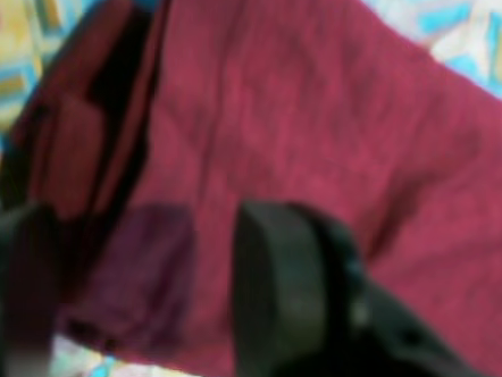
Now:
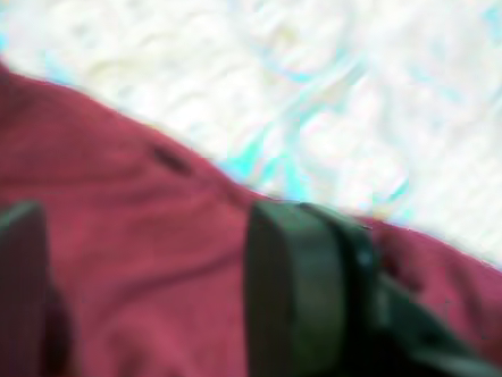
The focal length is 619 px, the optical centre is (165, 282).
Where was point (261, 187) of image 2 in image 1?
out of view
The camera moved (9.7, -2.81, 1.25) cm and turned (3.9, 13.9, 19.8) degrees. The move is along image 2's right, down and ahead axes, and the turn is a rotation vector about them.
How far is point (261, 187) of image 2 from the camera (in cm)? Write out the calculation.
In image 1: out of view, so can't triangulate
Estimated depth ≈ 28.7 cm
